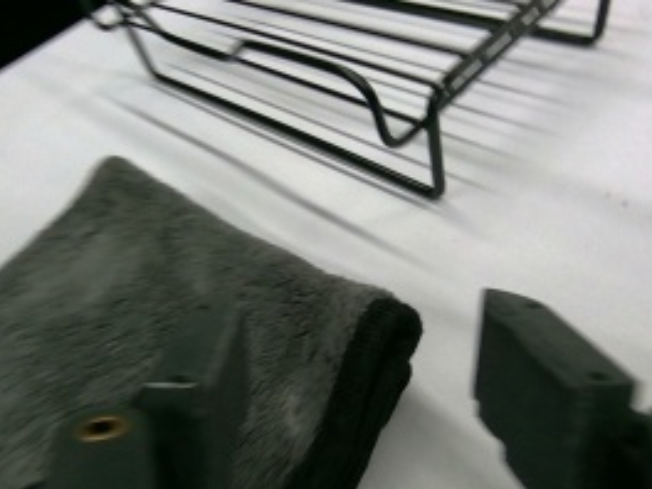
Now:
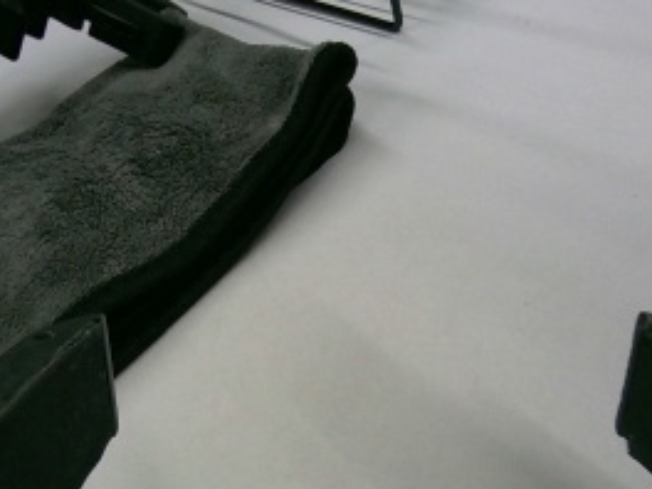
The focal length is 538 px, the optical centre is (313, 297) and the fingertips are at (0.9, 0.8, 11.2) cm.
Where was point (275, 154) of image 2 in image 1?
out of view
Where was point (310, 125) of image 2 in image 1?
[359, 437]
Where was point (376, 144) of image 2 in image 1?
[442, 420]
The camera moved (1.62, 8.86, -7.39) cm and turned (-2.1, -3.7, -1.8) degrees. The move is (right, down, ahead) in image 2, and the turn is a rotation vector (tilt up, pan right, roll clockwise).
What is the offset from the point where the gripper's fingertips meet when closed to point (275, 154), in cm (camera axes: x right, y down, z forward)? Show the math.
Match in image 1: out of view, so can't triangulate
Depth: about 19.5 cm
Right of the camera = (x - centre x) * depth / focal length = (275 - 313) * 19.5 / 538 = -1.4 cm
Down from the camera = (y - centre y) * depth / focal length = (154 - 297) * 19.5 / 538 = -5.2 cm
From the fingertips = (right, down, depth) - fingertips = (-1.4, -5.2, 19.5) - (0.9, 0.8, 11.2) = (-2.3, -6.0, 8.3) cm
Between the fingers? no
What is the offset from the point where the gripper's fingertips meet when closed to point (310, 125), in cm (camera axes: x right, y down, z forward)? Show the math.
Match in image 1: (359, 437)
Lens distortion: small
Without the rotation = (359, 437) rotated by (2.1, 3.7, 1.8) degrees = (390, 419)
Shift in y = 419 - 125 = 294 px
Pixels from centre = 419 - 297 = 122 px
Depth = (focal length * move down - pixels from centre * move ahead) / shift = (538 * 8.86 - 122 * (-7.39)) / 294 = (4766.68 - (-901.58)) / 294 = 5668.26 / 294 = 19.3 cm
Right of the camera = (x - centre x) * depth / focal length = (310 - 313) * 19.3 / 538 = -0.1 cm
Down from the camera = (y - centre y) * depth / focal length = (125 - 297) * 19.3 / 538 = -6.2 cm
From the fingertips = (right, down, depth) - fingertips = (-0.1, -6.2, 19.3) - (0.9, 0.8, 11.2) = (-1.0, -7.0, 8.1) cm
Between the fingers? no
